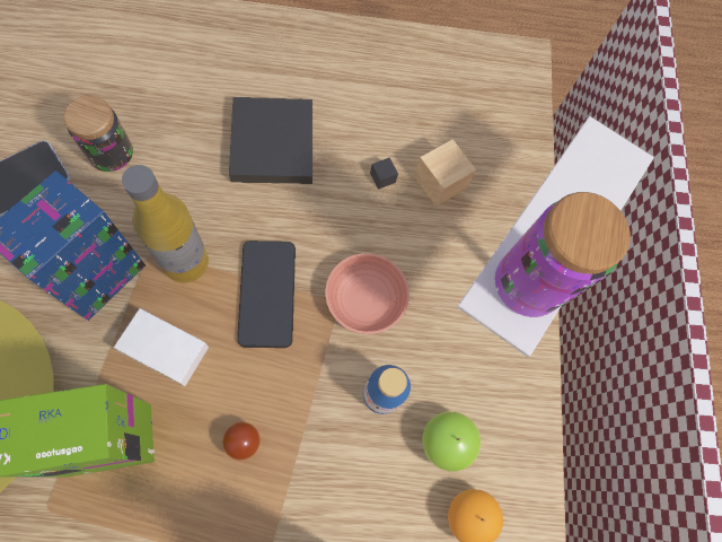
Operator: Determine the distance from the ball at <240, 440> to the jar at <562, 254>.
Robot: approximately 16 in
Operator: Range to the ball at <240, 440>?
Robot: approximately 27 in
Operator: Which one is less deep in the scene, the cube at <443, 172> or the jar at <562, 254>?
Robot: the jar
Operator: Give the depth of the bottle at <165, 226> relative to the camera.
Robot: approximately 25 in
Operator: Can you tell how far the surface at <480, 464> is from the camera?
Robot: approximately 29 in
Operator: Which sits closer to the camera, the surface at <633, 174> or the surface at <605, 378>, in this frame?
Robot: the surface at <633, 174>
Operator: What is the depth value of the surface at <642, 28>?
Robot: approximately 33 in
